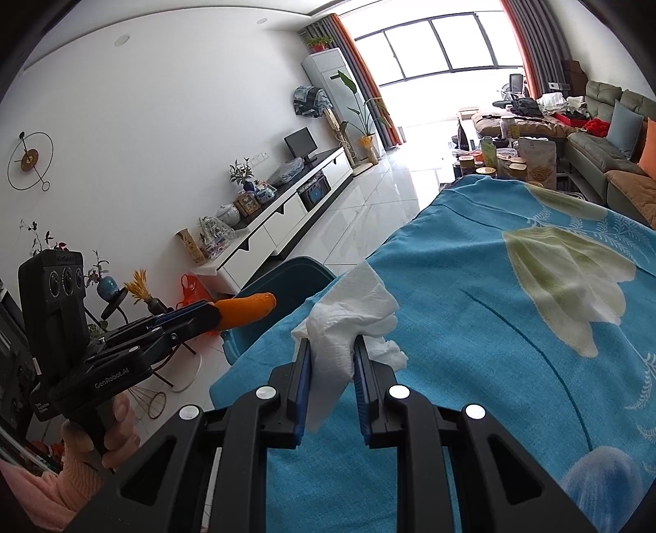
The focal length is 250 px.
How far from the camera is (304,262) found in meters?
0.442

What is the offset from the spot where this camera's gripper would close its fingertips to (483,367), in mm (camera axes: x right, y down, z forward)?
(100, 18, 9)

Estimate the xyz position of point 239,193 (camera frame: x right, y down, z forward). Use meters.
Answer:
(-0.756, -0.753, 1.903)

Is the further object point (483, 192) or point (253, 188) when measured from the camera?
point (253, 188)

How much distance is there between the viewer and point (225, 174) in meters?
1.802

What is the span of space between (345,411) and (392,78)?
519.1 cm

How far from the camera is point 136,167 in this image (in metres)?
1.207

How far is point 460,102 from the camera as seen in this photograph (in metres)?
3.101

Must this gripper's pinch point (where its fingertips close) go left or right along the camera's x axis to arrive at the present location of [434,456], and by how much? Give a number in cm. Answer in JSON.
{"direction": "right", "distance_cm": 2.5}

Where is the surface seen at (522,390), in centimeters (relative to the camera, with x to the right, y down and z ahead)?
(12.1, 6.6, 11.3)

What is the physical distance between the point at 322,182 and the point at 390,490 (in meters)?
2.383

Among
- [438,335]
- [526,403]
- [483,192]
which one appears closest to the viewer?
[526,403]

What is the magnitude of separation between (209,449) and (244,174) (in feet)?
7.112

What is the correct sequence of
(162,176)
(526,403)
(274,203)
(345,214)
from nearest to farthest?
(526,403), (162,176), (274,203), (345,214)

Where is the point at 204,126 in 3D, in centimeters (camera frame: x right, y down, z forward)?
(-102.3, -128.8, 157.0)

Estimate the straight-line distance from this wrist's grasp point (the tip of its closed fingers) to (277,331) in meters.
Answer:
0.126

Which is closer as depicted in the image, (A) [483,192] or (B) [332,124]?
(A) [483,192]

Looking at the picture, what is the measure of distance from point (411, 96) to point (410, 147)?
161.4cm

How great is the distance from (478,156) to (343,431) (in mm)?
1240

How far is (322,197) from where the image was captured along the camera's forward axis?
88.48 inches

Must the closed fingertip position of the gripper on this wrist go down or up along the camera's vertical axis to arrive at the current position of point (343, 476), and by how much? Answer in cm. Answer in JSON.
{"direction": "down", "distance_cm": 8.3}

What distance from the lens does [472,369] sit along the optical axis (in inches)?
5.53

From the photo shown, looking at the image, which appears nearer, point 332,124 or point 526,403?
point 526,403

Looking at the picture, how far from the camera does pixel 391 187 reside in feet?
7.216

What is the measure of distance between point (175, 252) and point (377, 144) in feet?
9.046

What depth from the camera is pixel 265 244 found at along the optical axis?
1774 millimetres

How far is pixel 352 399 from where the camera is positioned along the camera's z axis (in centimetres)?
16.3
